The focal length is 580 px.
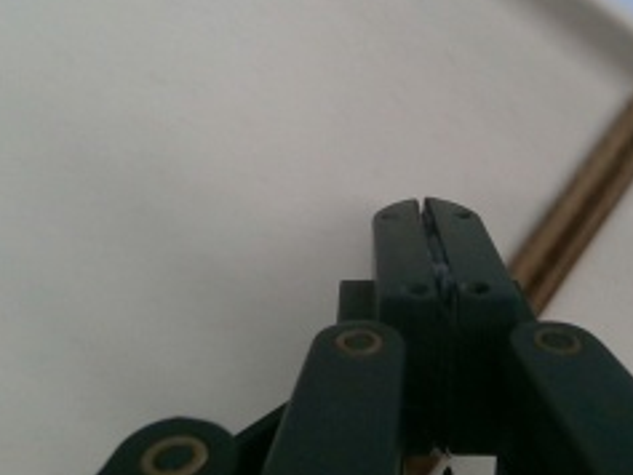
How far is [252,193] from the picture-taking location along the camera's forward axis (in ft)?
0.41

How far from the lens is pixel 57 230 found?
0.13 meters

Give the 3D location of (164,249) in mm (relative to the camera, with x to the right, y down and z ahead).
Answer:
(-32, 2, 129)

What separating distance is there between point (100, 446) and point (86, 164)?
61 millimetres

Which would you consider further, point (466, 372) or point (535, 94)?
point (535, 94)

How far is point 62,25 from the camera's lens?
0.451 ft

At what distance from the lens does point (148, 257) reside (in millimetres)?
129

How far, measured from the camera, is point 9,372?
132 mm

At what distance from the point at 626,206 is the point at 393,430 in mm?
83

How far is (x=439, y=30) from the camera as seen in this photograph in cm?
12.2

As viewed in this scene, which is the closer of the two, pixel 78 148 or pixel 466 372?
pixel 466 372

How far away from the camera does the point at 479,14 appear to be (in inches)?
4.76

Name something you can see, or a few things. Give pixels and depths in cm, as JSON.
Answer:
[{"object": "chopsticks", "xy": [594, 182], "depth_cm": 11.4}]

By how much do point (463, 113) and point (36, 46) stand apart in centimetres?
9.9

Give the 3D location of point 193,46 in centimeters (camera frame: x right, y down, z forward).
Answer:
(-2.7, -4.3, 13.2)

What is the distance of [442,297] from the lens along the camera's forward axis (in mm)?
81

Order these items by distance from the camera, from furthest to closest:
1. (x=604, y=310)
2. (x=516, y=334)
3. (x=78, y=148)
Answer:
(x=78, y=148) > (x=604, y=310) > (x=516, y=334)

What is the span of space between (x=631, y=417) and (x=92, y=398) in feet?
0.35
